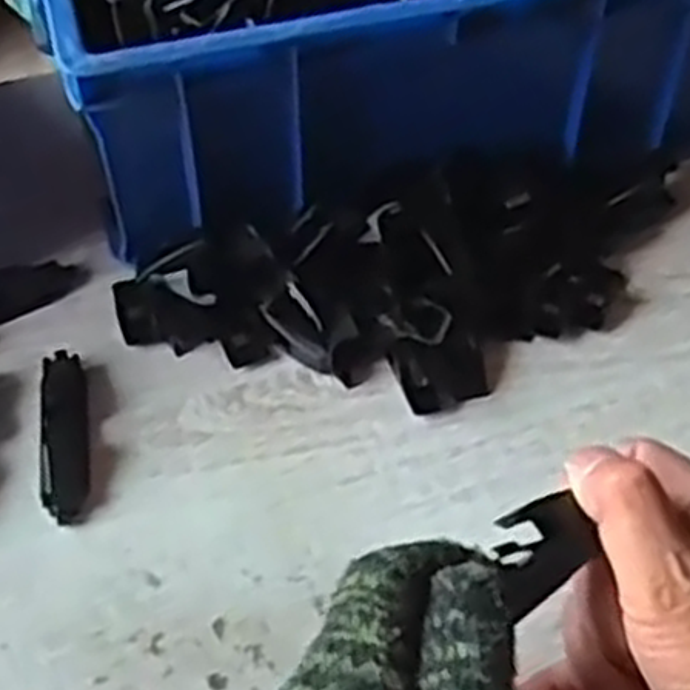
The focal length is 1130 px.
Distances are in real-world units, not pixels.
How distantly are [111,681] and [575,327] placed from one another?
0.826 feet

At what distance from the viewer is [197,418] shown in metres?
0.498

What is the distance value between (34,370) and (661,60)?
1.092 feet

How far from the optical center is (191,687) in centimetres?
42.2

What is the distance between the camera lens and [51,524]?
1.523 ft

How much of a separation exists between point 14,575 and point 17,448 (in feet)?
0.191

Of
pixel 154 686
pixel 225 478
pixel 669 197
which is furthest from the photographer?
pixel 669 197

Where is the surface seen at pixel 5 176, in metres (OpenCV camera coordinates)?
(-0.210, -0.104, 0.695)

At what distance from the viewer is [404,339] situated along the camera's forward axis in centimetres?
50.1

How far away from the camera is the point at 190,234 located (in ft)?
1.773

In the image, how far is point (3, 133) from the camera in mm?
682

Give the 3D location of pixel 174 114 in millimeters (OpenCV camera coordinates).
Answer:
(-74, -100, 485)

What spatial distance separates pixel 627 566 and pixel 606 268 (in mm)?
214

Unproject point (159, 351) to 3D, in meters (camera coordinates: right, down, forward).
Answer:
(-0.084, 0.003, 0.518)

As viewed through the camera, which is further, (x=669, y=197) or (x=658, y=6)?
(x=669, y=197)

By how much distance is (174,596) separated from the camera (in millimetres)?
445

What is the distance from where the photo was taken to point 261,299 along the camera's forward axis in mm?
519

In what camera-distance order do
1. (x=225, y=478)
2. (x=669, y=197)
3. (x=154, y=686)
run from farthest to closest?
1. (x=669, y=197)
2. (x=225, y=478)
3. (x=154, y=686)

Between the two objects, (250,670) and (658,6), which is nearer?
(250,670)

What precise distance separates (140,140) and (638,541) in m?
0.273

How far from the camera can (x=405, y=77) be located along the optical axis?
50.5 centimetres

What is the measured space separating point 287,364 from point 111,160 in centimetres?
12.0

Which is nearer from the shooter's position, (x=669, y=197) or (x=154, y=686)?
(x=154, y=686)
